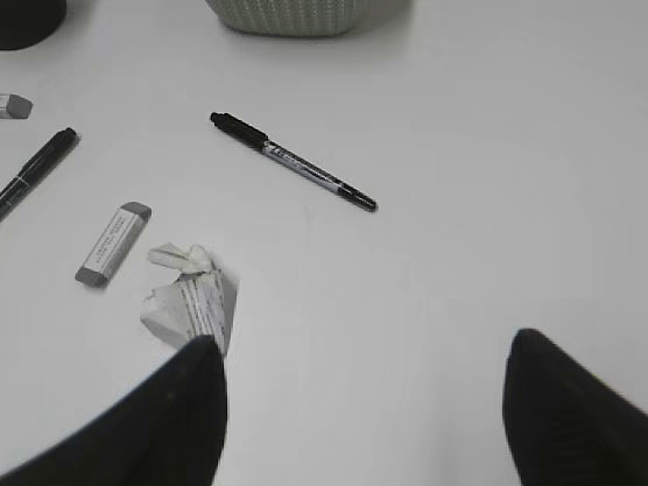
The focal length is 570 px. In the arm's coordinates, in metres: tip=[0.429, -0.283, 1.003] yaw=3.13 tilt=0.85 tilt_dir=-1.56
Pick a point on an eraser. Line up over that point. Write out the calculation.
Eraser: at (131, 218)
Going straight down, the gripper lands at: (377, 462)
Offset right in the image ≈ -0.157 m
Offset up in the image ≈ 0.153 m
Image right, in the arm's axes = (cos(yaw), sin(yaw)) = (cos(3.13), sin(3.13)) = (-1.000, 0.012)
Image up, in the arm's axes = (-sin(yaw), cos(yaw)) = (-0.012, -1.000)
Move = offset right × image right + offset up × image up = -0.157 × (-1.000, 0.012) + 0.153 × (-0.012, -1.000) = (0.155, -0.155) m
New position = tip + move = (0.429, -0.283) + (0.155, -0.155) = (0.584, -0.438) m
Distance to move = √(0.155² + (-0.155)²) = 0.219 m
Lined up already (within 0.02 m)? 0.219 ≥ 0.02, so no
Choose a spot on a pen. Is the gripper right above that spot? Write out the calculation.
Pen: at (234, 127)
Going straight down, the gripper lands at: (377, 462)
Offset right in the image ≈ -0.097 m
Offset up in the image ≈ 0.228 m
Image right, in the arm's axes = (cos(yaw), sin(yaw)) = (cos(3.13), sin(3.13)) = (-1.000, 0.012)
Image up, in the arm's axes = (-sin(yaw), cos(yaw)) = (-0.012, -1.000)
Move = offset right × image right + offset up × image up = -0.097 × (-1.000, 0.012) + 0.228 × (-0.012, -1.000) = (0.094, -0.229) m
New position = tip + move = (0.429, -0.283) + (0.094, -0.229) = (0.523, -0.512) m
Distance to move = √(0.094² + (-0.229)²) = 0.248 m
Lined up (within 0.02 m)? 0.248 ≥ 0.02, so no
